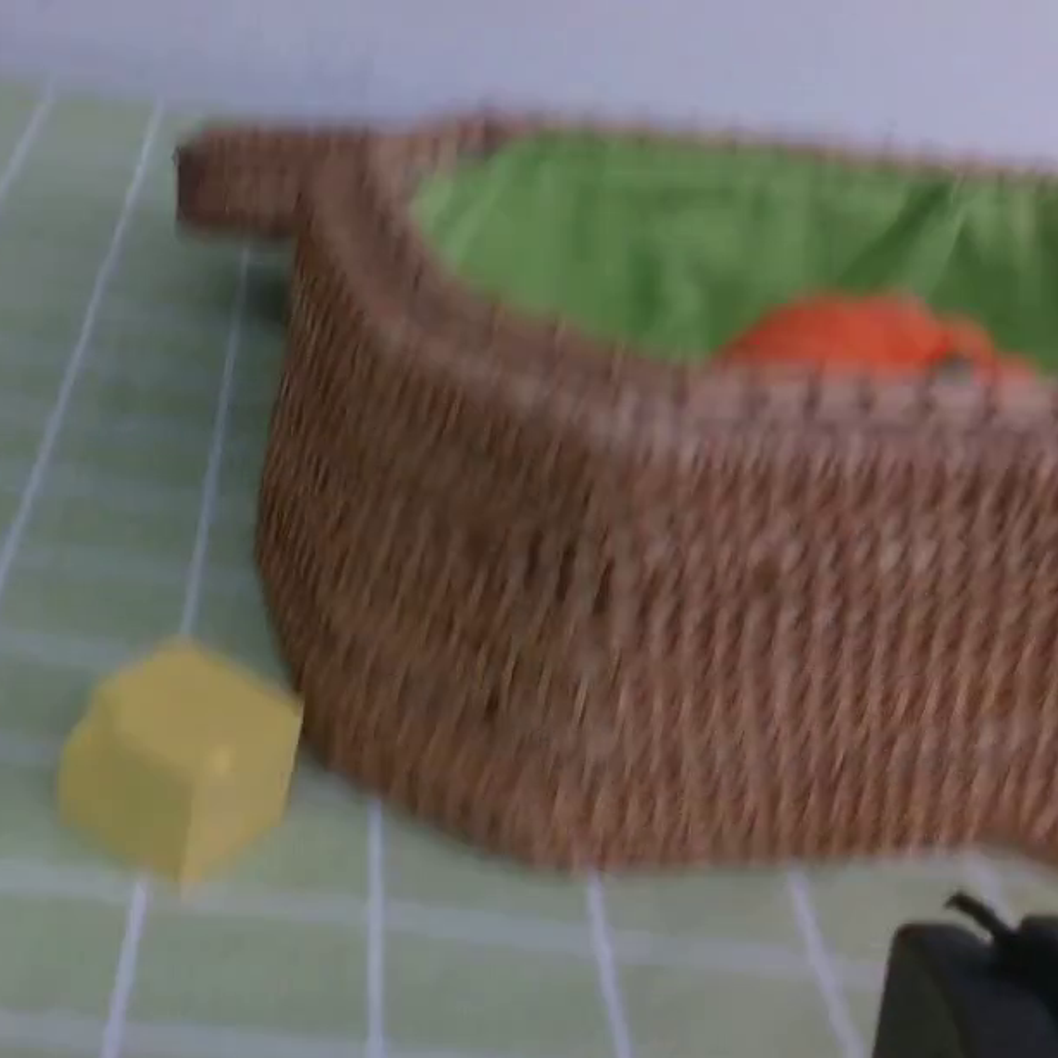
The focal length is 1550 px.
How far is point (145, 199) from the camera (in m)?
0.584
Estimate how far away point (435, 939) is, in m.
0.310
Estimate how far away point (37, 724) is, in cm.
33.7
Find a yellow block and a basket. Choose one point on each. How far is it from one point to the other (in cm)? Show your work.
Yellow block: pixel (178, 760), depth ~ 29.8 cm
Basket: pixel (722, 617), depth ~ 29.8 cm
Difference across the image ~ 10.8 cm
Depth difference = 29.8 - 29.8 = 0.0 cm
Distance = sqrt(difference across the image**2 + depth difference**2) = sqrt(10.8**2 + 0.0**2) = 10.8 cm
